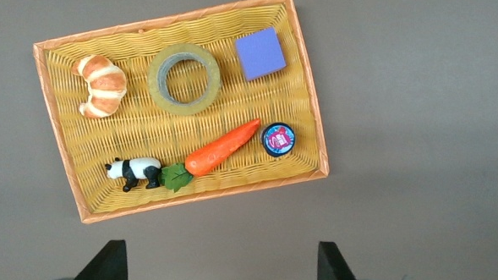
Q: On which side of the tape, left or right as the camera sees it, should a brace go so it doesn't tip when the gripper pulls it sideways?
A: right
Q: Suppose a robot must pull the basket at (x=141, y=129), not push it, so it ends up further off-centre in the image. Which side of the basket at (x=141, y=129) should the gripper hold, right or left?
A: left
